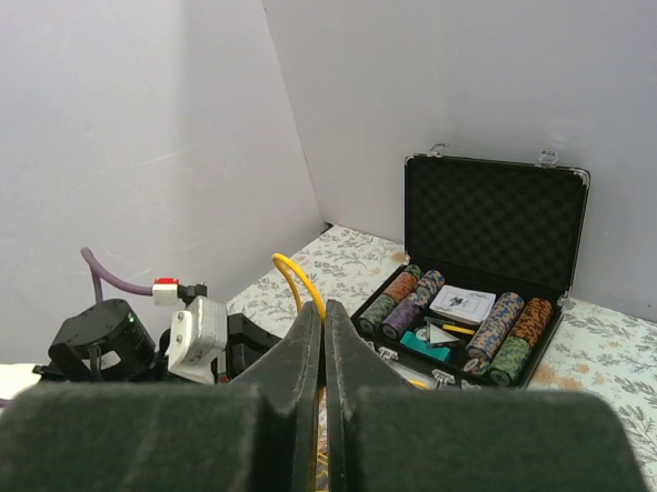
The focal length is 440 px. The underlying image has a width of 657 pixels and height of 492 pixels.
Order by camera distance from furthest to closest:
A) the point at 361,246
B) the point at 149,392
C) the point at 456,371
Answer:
the point at 361,246 → the point at 456,371 → the point at 149,392

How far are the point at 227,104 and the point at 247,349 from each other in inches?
26.38

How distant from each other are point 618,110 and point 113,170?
79.1cm

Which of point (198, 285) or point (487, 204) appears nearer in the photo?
point (198, 285)

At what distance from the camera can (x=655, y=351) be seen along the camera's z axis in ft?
2.009

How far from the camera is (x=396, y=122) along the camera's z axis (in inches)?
32.97

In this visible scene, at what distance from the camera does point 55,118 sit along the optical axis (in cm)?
69.6

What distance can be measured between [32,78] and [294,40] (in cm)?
48.0

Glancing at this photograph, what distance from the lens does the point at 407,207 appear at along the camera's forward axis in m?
0.825

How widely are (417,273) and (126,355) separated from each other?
1.870ft

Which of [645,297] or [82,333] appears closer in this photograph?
[82,333]

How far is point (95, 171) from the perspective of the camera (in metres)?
0.754

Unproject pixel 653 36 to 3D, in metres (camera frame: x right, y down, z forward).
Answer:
(0.380, -0.246, 0.511)

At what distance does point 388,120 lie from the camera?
2.779 ft

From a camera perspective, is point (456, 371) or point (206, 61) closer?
point (456, 371)

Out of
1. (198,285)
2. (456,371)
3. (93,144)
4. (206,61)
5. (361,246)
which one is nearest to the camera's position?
(198,285)

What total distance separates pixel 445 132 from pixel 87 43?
61.2 cm

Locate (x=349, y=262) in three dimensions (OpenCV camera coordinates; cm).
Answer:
(4.7, 3.7, 96.8)

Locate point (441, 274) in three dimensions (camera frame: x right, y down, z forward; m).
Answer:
(0.209, 0.053, 0.805)

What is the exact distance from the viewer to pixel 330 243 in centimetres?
105.4

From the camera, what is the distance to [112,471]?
1.18 inches

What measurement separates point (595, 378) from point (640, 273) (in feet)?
0.601

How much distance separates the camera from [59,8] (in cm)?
66.8
